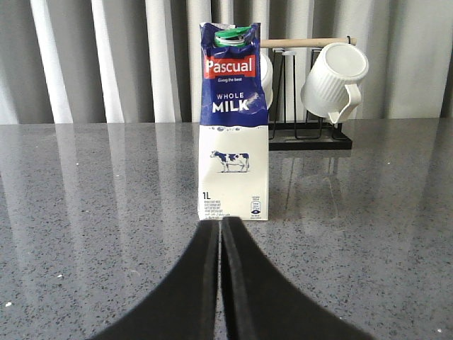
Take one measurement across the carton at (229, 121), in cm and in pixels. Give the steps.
Actual size ≈ 6.4 cm
Edge pixels: (199, 121), (267, 122)
Size in pixels = √((267 - 199)² + (122 - 121)²) = 68 px
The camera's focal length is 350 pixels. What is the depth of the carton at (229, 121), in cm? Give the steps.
Distance from the camera = focal length × actual size / size in pixels = 350 × 6.4 / 68 = 32.9 cm
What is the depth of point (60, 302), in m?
0.268
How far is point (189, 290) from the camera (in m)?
0.073
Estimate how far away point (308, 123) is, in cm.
68.3
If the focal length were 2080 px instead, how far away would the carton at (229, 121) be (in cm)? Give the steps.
Distance from the camera = focal length × actual size / size in pixels = 2080 × 6.4 / 68 = 195.8 cm
